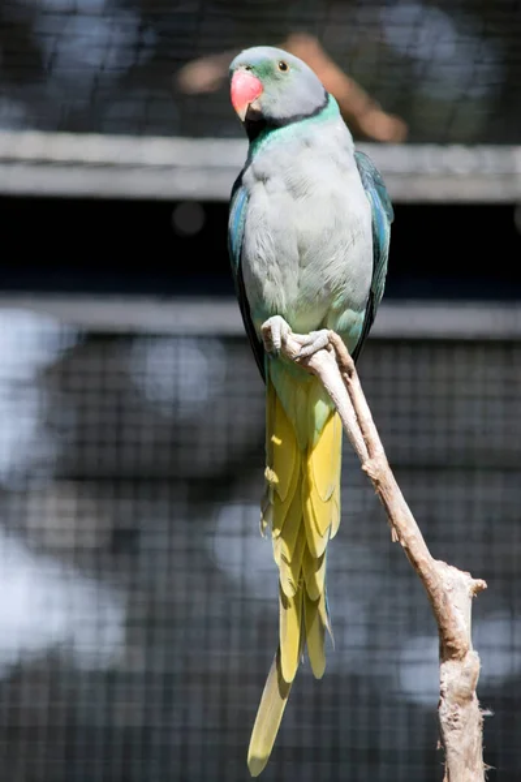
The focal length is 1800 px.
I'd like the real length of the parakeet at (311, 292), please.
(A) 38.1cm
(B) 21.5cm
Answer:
(A) 38.1cm
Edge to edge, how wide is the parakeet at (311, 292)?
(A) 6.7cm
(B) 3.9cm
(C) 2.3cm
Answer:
(A) 6.7cm
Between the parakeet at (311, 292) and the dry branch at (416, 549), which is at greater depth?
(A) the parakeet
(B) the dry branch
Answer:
(A) the parakeet
